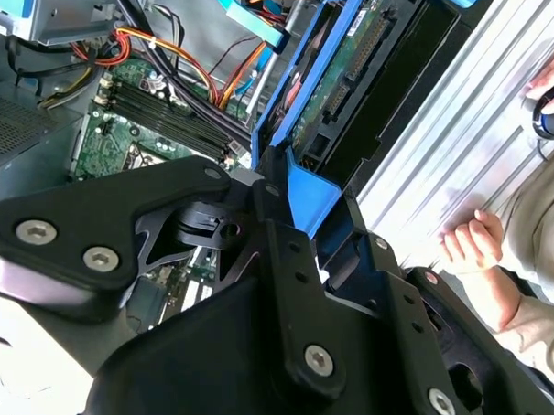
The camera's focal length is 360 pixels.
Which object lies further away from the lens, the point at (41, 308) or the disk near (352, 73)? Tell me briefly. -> The disk near (352, 73), it's more distant.
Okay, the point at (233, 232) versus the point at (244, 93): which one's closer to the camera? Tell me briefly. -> The closer one is the point at (233, 232).
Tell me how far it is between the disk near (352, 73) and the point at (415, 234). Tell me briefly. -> 43.0 cm
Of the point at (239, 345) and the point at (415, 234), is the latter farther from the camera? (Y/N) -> Y
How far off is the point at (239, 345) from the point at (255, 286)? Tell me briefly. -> They're about 1.7 cm apart.
